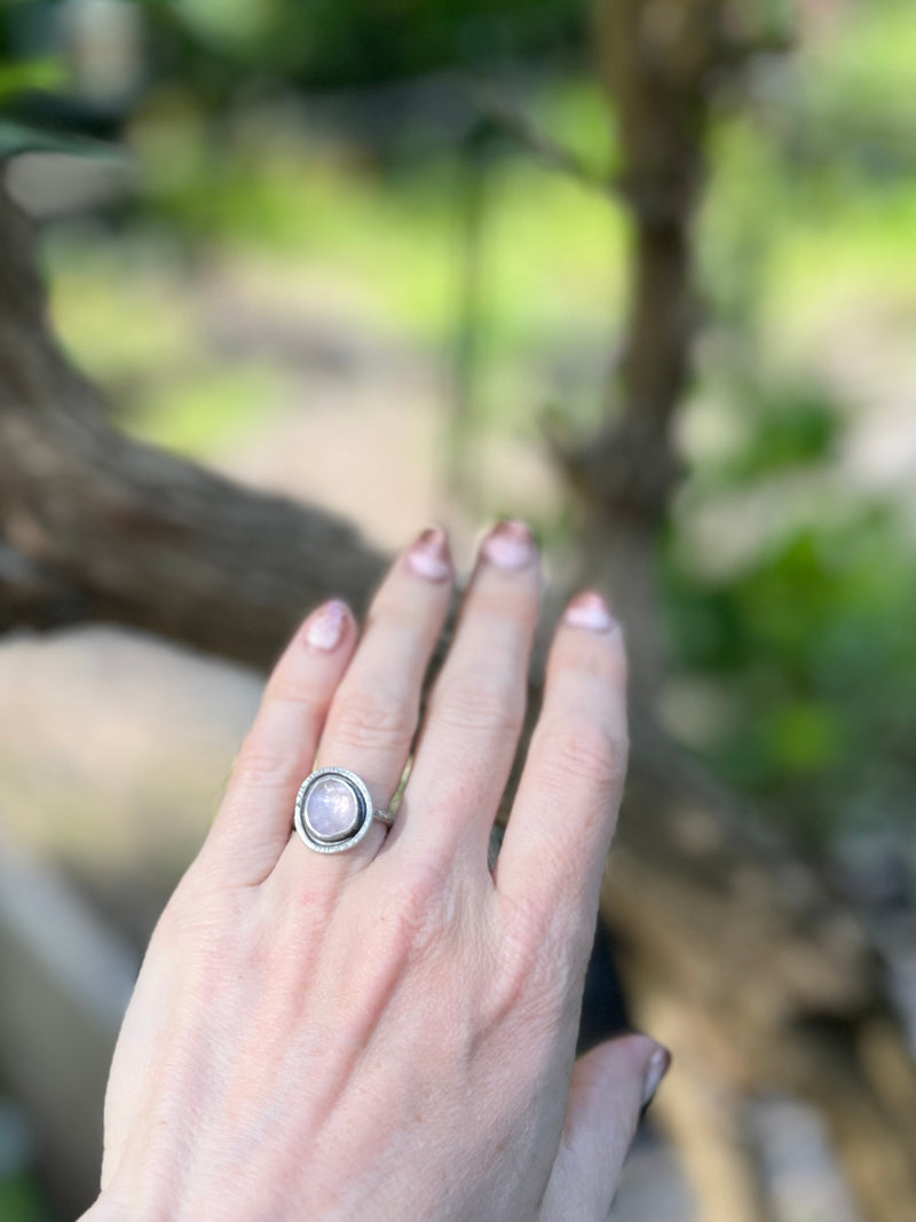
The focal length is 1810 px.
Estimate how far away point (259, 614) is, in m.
0.471
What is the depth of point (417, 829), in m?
0.360
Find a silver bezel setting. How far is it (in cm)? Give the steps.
Location: (361, 799)
Opposite edges: (317, 852), (349, 771)
Apparent span = √((349 - 317)² + (852 - 771)²) = 87 px
Actual span ≈ 1.7 cm
Depth = focal length × actual span / apparent span = 1810 × 1.7 / 87 = 35.4 cm
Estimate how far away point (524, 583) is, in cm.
40.3
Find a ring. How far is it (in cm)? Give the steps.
Location: (334, 810)
Opposite edges: (295, 806), (392, 816)
Apparent span = √((392 - 295)² + (816 - 806)²) = 98 px
Actual span ≈ 1.9 cm
Depth = focal length × actual span / apparent span = 1810 × 1.9 / 98 = 35.1 cm
